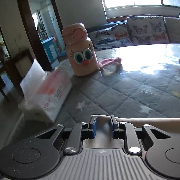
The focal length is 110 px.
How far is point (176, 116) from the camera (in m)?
0.147
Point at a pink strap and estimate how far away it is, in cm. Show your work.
Pixel: (110, 62)
Edges: (99, 65), (121, 59)
Span in pixels = sqrt((121 - 99)**2 + (65 - 59)**2) = 23 px
Actual span ~ 7.1 cm
Depth = focal length * actual span / span in pixels = 110 * 7.1 / 23 = 34.0 cm
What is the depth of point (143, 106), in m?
0.182
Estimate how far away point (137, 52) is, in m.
0.387
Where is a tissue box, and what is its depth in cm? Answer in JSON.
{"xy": [49, 94], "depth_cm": 19.9}
